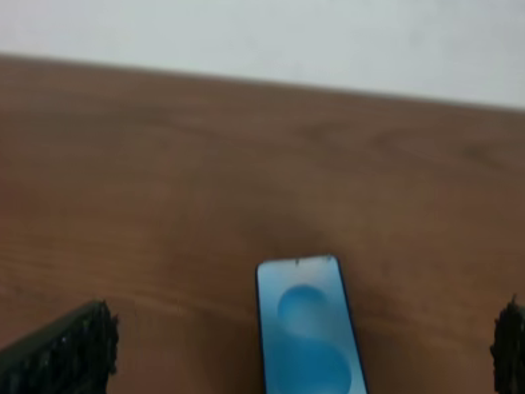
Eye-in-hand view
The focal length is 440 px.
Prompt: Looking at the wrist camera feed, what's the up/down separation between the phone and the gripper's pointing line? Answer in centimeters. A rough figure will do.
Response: down by 20 centimeters

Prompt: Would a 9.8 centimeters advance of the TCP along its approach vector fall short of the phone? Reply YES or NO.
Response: YES

